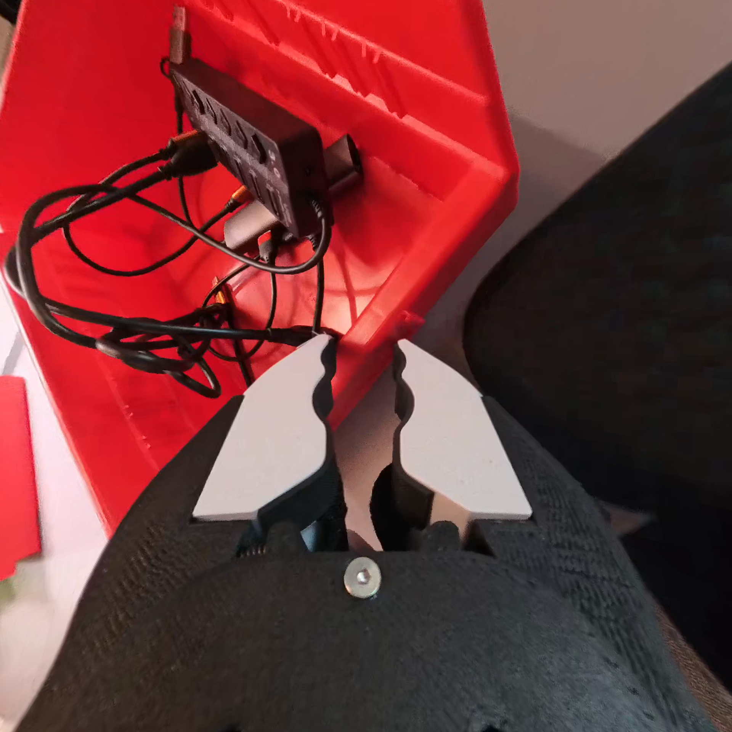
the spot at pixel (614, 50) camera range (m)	0.135
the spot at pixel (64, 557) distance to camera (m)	0.403
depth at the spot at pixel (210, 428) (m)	0.083
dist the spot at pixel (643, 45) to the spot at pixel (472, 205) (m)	0.112
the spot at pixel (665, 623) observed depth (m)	0.124
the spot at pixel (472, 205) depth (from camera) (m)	0.113
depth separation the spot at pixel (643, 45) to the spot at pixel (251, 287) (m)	0.103
